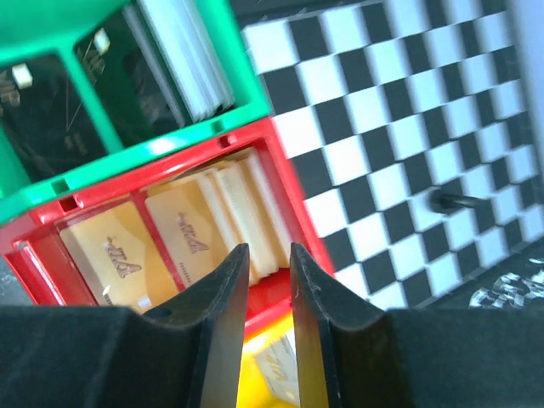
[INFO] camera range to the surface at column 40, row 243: 20.3 cm.
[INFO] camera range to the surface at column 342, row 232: 29.2 cm.
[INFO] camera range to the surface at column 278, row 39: 26.6 cm.
